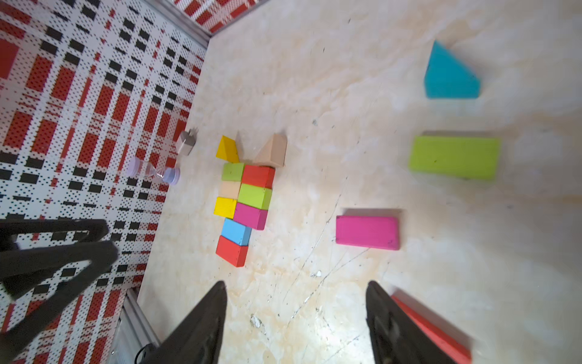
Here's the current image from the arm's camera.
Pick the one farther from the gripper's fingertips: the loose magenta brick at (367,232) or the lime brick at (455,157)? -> lime brick
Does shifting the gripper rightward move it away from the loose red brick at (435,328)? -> No.
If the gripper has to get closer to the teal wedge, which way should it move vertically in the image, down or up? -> up
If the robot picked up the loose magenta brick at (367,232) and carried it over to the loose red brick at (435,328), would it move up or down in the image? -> down
